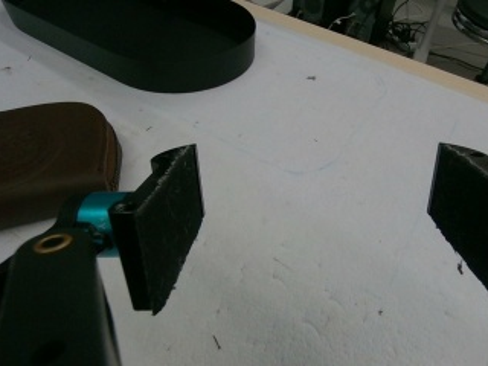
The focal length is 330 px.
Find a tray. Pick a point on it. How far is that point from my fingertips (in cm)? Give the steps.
Where the fingertips would meet: at (315, 202), depth ≈ 11.2 cm
Tray: at (141, 46), depth ≈ 34.3 cm
Forward = object depth - fingertip depth = 34.3 - 11.2 = 23.1 cm
Right of the fingertips ≈ -16.3 cm
Down from the fingertips ≈ -14.8 cm
Total distance = √(forward² + right² + down²) = √(23.1² + (-16.3)² + (-14.8)²) = 31.9 cm
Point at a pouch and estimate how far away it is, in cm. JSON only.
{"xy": [34, 162], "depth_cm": 19.3}
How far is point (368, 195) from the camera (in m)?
0.234
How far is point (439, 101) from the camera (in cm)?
32.1
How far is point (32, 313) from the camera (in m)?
0.051
